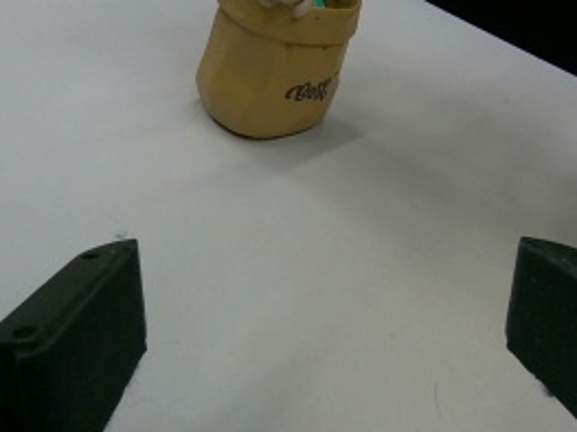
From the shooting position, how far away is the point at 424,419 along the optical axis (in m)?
0.170

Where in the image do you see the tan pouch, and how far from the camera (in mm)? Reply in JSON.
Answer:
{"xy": [279, 66], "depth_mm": 251}

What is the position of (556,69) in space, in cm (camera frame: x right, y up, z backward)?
(29.0, 16.0, -51.8)

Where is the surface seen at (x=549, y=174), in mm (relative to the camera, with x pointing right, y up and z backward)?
(183, 29, -334)

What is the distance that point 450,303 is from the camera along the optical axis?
0.715 ft

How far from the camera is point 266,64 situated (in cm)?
25.1

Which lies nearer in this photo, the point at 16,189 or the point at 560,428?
the point at 560,428

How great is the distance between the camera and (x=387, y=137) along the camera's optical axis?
32.2cm

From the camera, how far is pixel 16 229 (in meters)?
0.193

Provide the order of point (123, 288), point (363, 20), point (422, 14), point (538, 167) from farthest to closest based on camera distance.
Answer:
point (422, 14)
point (363, 20)
point (538, 167)
point (123, 288)

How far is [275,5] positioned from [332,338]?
15.9 cm

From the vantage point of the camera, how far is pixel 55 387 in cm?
6.3

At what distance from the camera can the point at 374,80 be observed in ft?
1.269

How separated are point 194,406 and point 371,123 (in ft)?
0.769

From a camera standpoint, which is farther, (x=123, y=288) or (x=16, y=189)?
(x=16, y=189)

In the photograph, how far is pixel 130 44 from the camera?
33.6 centimetres

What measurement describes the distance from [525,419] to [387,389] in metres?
0.056
